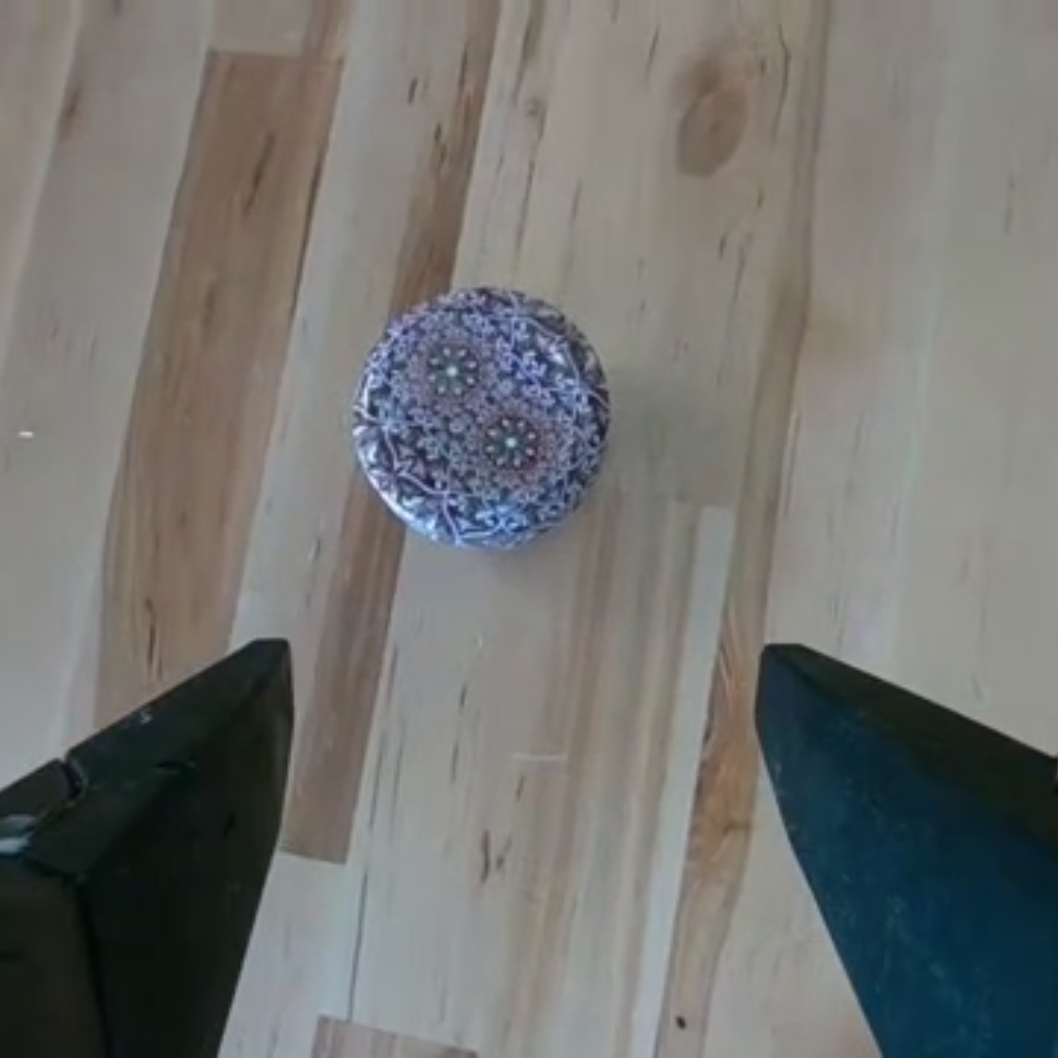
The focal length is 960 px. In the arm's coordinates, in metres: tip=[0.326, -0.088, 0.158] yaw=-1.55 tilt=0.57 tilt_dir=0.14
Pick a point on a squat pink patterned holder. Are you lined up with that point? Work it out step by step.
Squat pink patterned holder: at (480, 418)
Spot straight below the gripper: (527, 732)
Offset right in the image ≈ -0.010 m
Offset up in the image ≈ 0.072 m
Image right, in the arm's axes = (cos(yaw), sin(yaw)) = (cos(-1.55), sin(-1.55)) = (0.021, -1.000)
Image up, in the arm's axes = (-sin(yaw), cos(yaw)) = (1.000, 0.021)
Move = offset right × image right + offset up × image up = -0.010 × (0.021, -1.000) + 0.072 × (1.000, 0.021) = (0.072, 0.012) m
Target = tip + move = (0.326, -0.088) + (0.072, 0.012) = (0.398, -0.076) m
Length of the move = √(0.072² + 0.012²) = 0.073 m
Lined up (within 0.02 m)? 0.073 ≥ 0.02, so no
